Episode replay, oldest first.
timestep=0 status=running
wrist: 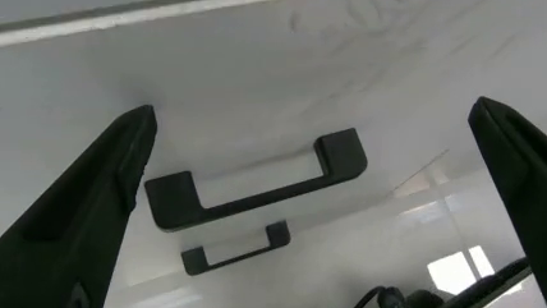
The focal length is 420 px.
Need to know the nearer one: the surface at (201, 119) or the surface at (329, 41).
the surface at (329, 41)

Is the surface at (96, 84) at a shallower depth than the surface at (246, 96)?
yes

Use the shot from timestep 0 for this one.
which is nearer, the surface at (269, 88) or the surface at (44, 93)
the surface at (44, 93)

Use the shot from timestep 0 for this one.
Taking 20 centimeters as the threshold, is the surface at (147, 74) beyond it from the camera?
no

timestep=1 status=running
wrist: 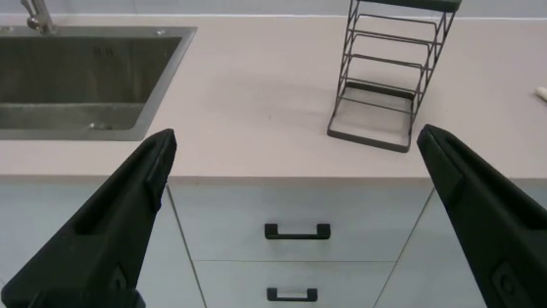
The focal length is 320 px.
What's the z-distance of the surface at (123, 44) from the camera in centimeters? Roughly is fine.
72 centimeters

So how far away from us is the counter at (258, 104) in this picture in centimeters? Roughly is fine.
52 centimeters

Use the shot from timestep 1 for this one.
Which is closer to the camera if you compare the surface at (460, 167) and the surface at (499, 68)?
the surface at (460, 167)

